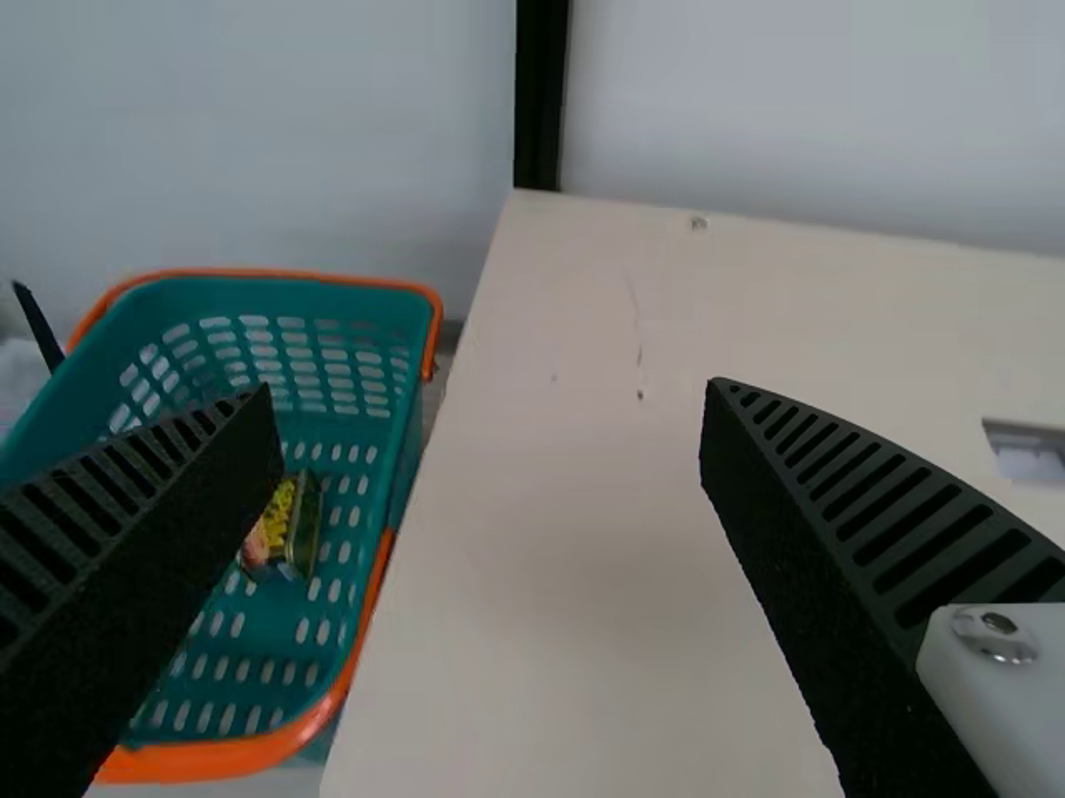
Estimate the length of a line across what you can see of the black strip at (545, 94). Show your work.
True size ≈ 3.8 cm
Opposite edges: (516, 94), (563, 95)
Size in pixels = √((563 − 516)² + (95 − 94)²) = 47 px
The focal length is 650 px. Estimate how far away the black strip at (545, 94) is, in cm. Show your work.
Depth = focal length × true size / size in pixels = 650 × 3.8 / 47 = 52.6 cm
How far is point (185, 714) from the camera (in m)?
0.507
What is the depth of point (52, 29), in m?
0.583
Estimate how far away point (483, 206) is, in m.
0.665
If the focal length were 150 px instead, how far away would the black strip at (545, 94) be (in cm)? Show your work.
Depth = focal length × true size / size in pixels = 150 × 3.8 / 47 = 12.1 cm
